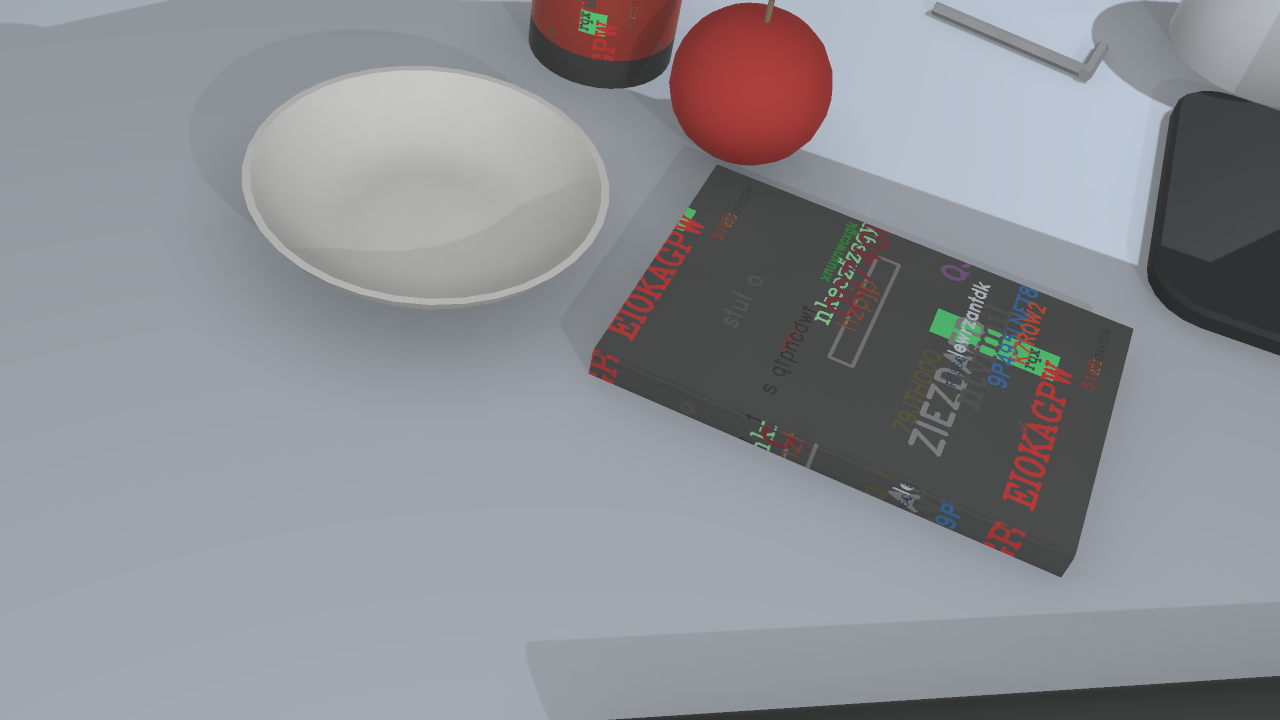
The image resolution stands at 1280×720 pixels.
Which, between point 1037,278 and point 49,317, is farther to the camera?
point 1037,278

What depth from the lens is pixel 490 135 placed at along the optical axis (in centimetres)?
55.9

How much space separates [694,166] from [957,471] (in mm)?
186

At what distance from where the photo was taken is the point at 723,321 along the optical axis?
1.653 feet

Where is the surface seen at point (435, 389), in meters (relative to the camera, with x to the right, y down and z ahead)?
(-0.072, 0.010, 0.478)

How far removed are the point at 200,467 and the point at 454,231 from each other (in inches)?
5.50

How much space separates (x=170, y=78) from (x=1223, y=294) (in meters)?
0.446

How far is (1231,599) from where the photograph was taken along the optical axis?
46.7 centimetres

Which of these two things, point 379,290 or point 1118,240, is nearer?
point 379,290

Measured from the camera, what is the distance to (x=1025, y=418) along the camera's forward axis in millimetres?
493

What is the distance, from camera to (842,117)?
0.622 meters

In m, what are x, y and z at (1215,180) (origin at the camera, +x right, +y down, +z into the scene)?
(0.259, -0.081, 0.614)

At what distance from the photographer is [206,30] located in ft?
1.957

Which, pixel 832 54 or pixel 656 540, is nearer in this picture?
pixel 656 540

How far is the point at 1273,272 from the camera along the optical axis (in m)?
0.576

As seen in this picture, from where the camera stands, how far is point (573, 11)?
0.585 m

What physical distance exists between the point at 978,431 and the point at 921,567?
0.058 metres
